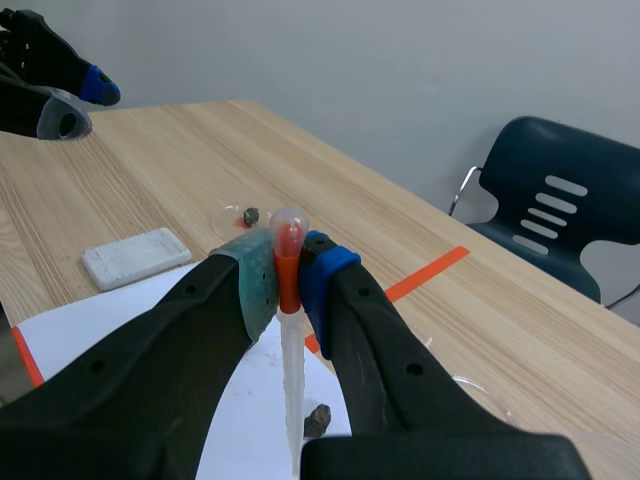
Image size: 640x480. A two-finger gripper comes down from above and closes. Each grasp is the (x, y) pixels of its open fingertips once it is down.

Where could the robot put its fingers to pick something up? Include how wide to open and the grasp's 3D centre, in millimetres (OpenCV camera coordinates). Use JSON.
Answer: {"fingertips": [[236, 222], [264, 221]], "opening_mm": 38, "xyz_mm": [-105, -22, 544]}

